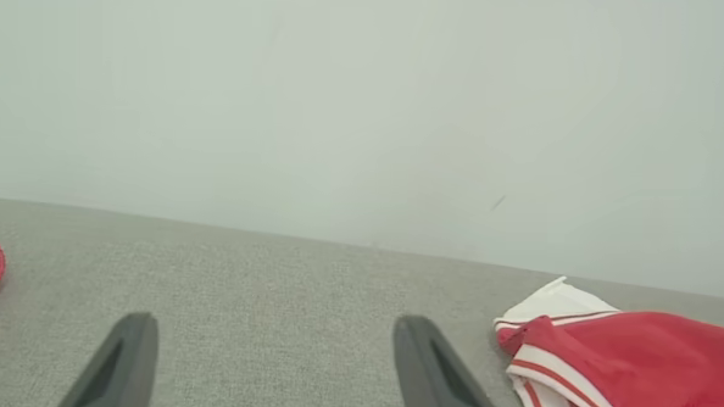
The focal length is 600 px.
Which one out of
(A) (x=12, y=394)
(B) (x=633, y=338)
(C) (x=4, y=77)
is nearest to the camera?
(A) (x=12, y=394)

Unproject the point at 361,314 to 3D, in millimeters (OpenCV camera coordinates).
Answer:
(0, 68, 361)

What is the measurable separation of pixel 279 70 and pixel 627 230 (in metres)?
0.428

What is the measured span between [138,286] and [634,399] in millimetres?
279

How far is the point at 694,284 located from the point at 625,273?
88 mm

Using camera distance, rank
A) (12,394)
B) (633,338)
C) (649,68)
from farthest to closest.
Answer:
(649,68)
(633,338)
(12,394)

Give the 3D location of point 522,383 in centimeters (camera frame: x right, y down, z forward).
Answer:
(8.5, 9.6, 31.9)

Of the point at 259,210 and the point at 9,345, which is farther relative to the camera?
the point at 259,210

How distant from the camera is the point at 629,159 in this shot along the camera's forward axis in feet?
2.277

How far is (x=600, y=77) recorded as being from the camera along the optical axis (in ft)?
2.173

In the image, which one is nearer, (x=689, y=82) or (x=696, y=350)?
(x=696, y=350)

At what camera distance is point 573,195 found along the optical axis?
69.9cm

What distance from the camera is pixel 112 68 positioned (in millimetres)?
581

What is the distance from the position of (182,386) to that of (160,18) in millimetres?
425

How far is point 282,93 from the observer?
615 millimetres

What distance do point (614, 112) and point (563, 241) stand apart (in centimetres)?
14.3

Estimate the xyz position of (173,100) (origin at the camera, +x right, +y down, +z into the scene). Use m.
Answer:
(-0.192, -0.106, 0.599)

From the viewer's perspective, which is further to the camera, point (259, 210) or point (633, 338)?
point (259, 210)

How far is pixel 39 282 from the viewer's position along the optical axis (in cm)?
32.5

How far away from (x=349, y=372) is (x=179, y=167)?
39.2 cm

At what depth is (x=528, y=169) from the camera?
2.235 feet

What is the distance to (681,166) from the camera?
70.6cm

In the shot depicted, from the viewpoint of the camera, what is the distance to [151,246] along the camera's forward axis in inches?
15.59
